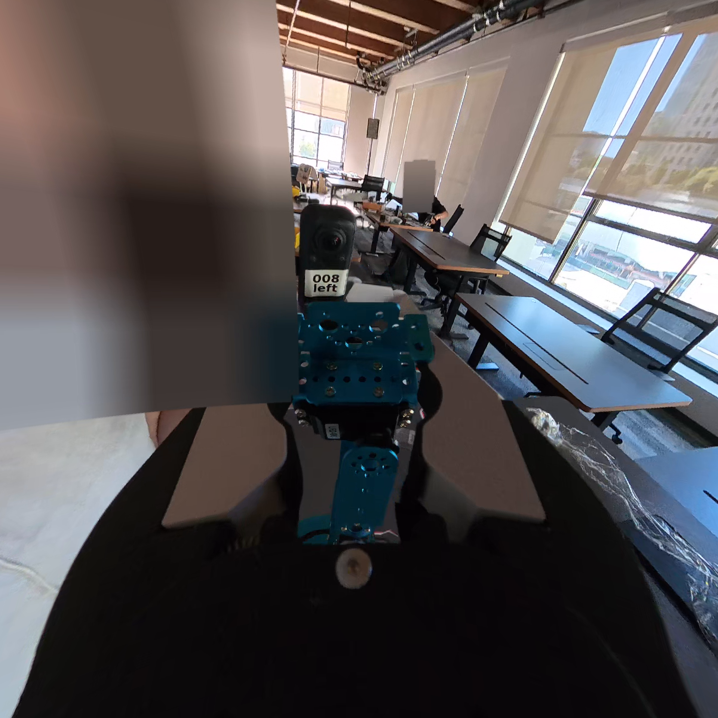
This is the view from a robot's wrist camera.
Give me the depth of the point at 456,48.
16 ft
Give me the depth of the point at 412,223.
13 ft
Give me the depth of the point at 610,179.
11 ft
